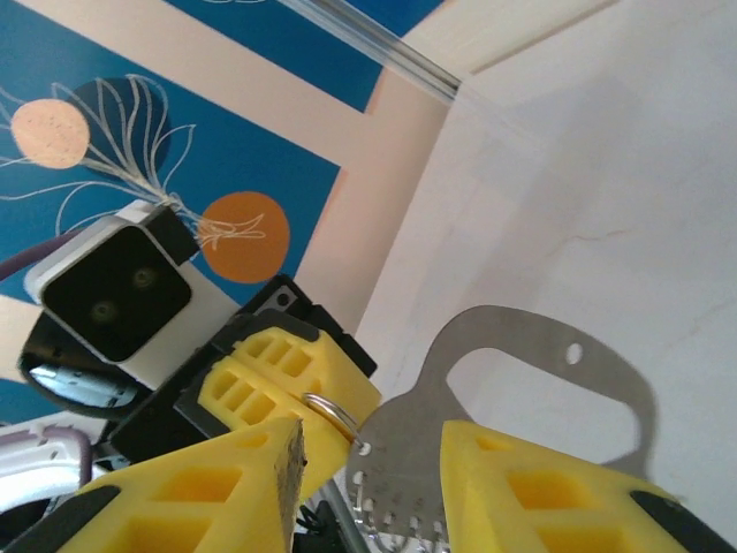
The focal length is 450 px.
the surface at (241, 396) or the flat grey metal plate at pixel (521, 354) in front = the surface at (241, 396)
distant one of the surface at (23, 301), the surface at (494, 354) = the surface at (23, 301)
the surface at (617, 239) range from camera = 39.3 centimetres
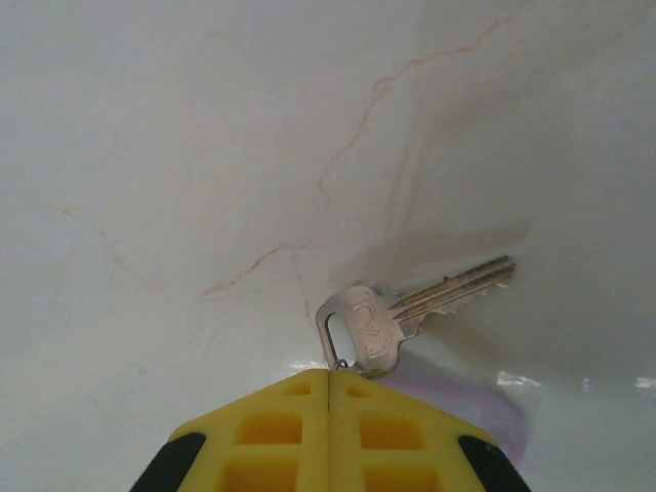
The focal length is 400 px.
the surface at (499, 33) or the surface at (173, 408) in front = the surface at (499, 33)
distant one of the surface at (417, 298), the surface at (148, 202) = the surface at (148, 202)
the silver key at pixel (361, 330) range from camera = 10.9 centimetres
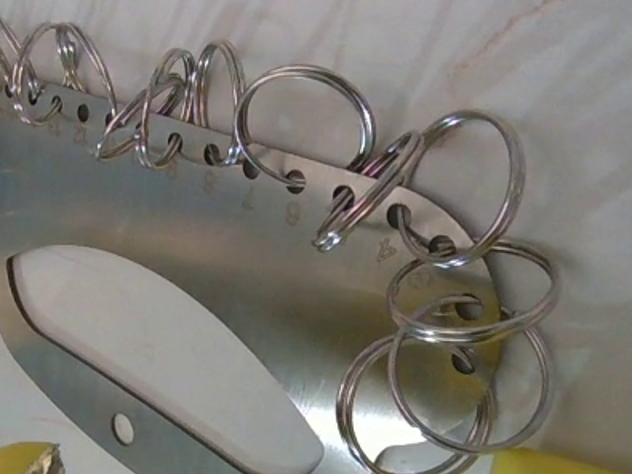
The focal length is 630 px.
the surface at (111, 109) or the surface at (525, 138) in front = the surface at (525, 138)
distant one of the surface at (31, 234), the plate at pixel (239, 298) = the surface at (31, 234)
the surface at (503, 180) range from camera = 9.6 centimetres
